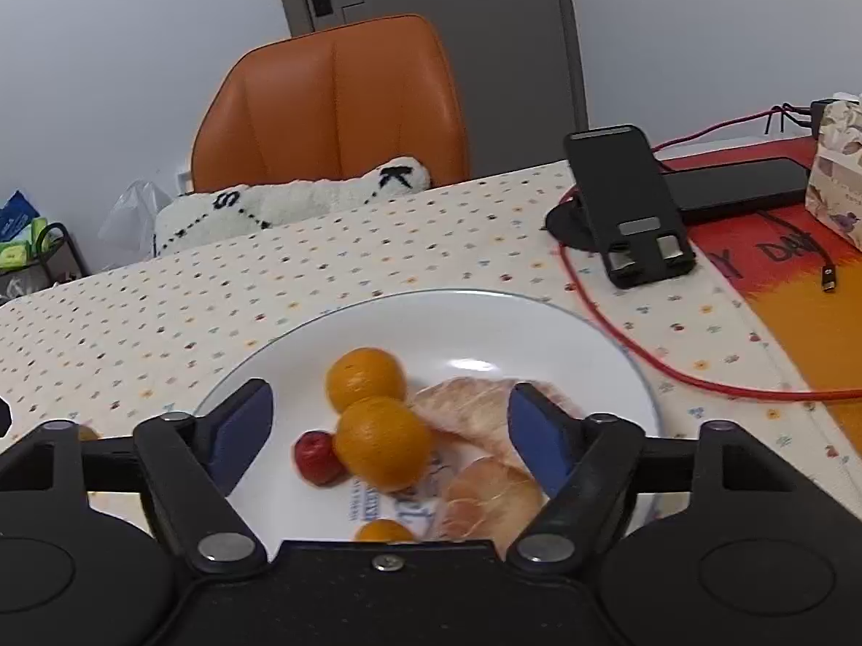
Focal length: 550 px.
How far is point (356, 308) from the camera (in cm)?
29.5
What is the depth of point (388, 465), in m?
0.205
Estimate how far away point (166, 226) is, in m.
0.828
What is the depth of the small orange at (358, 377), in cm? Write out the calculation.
Physical span ≈ 3.6 cm
Edges: (326, 385), (401, 369)
Span in pixels = √((401 - 326)² + (385 - 369)²) = 77 px
Depth = focal length · physical span / span in pixels = 550 · 3.6 / 77 = 25.7 cm
